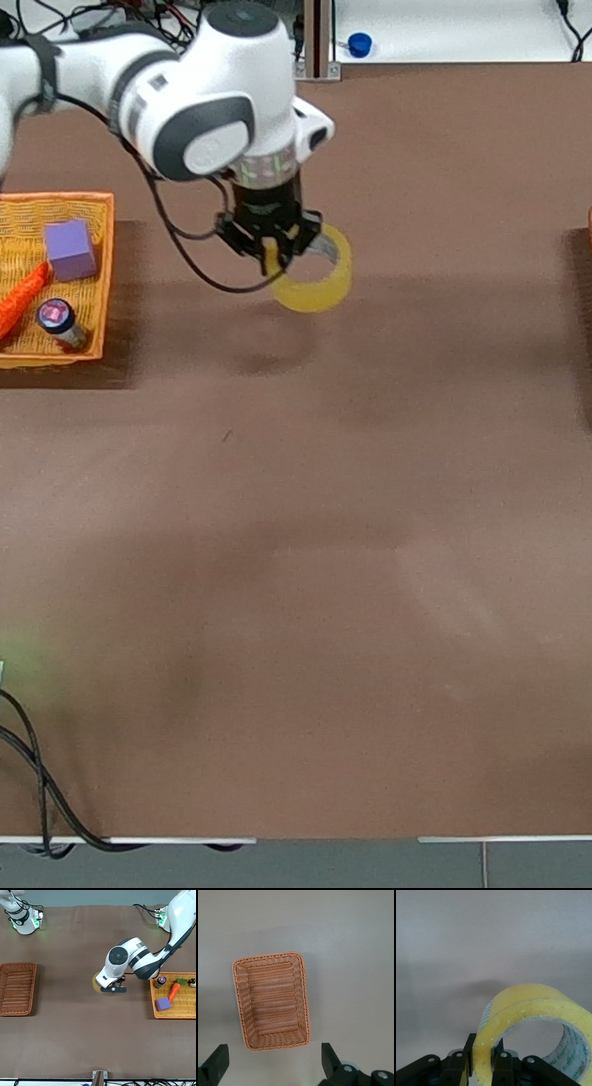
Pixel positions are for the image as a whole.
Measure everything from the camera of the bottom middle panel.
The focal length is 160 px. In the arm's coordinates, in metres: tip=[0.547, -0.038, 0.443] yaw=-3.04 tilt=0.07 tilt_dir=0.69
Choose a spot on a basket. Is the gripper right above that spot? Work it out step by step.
Basket: at (272, 1000)
Where the gripper would land: (287, 986)
Error right in the image ≈ -0.061 m
Error up in the image ≈ -0.052 m
Image right, in the arm's axes = (cos(yaw), sin(yaw)) = (cos(-3.04), sin(-3.04)) = (-0.995, -0.101)
Image up, in the arm's axes = (-sin(yaw), cos(yaw)) = (0.101, -0.995)
Move = error right × image right + error up × image up = -0.061 × (-0.995, -0.101) + (-0.052) × (0.101, -0.995) = (0.055, 0.058) m
Goal = tip + move = (0.547, -0.038) + (0.055, 0.058) = (0.602, 0.020) m
Distance to move = √(0.055² + 0.058²) = 0.080 m
Lined up (within 0.02 m)? 0.080 ≥ 0.02, so no
